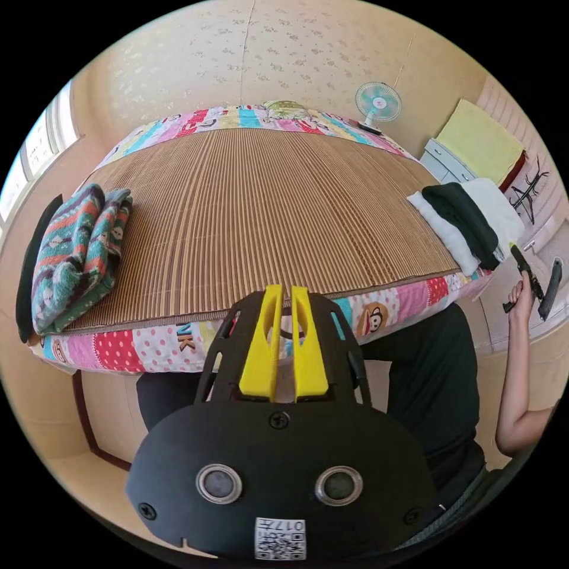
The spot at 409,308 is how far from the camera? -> Around 11.0 in
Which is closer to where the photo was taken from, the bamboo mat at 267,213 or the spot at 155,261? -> The spot at 155,261
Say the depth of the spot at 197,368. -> Around 8.0 in
